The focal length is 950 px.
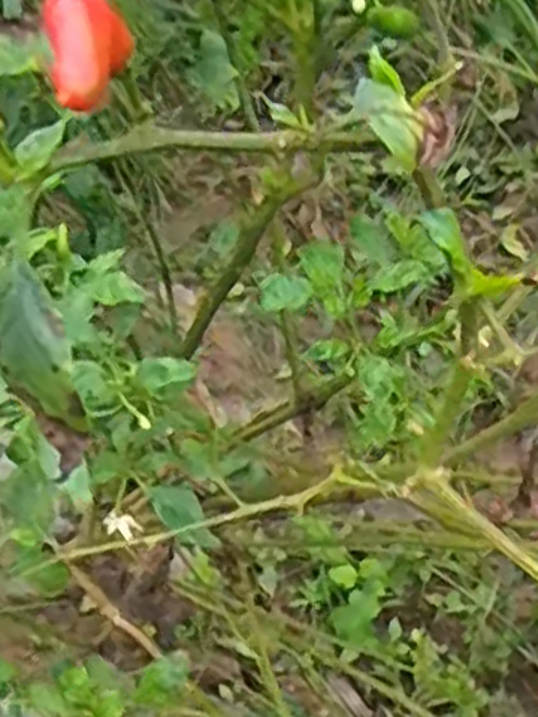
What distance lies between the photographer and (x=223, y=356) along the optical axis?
1.209 m

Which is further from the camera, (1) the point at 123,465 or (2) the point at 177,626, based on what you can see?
(2) the point at 177,626

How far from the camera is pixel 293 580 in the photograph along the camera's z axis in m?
0.964

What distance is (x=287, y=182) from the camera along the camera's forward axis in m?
0.429

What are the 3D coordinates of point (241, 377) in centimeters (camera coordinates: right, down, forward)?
(-3.4, 2.5, 120.2)

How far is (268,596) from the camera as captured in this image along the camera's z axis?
3.159 ft

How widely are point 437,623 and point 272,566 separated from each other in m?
0.181

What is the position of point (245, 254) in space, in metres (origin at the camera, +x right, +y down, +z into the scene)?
(-0.011, -0.051, 0.478)

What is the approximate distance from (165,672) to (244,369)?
29.34 inches

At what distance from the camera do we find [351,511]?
0.964 m

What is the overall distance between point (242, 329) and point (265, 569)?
344 millimetres

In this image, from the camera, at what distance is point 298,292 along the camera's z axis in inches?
16.89

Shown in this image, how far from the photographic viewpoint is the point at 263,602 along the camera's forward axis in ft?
3.130

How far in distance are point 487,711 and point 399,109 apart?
0.853m

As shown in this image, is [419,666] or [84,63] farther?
[419,666]

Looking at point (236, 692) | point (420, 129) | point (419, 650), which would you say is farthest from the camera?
point (419, 650)

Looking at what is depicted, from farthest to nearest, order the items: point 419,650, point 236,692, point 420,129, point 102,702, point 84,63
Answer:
point 419,650, point 236,692, point 102,702, point 420,129, point 84,63

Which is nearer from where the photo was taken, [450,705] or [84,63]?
[84,63]

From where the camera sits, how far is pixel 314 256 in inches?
16.86

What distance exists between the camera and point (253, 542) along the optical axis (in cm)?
95.1

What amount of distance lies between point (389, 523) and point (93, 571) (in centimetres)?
29.9

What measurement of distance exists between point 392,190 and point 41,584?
0.594m

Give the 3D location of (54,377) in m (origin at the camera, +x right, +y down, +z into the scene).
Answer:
(-0.031, 0.003, 0.141)
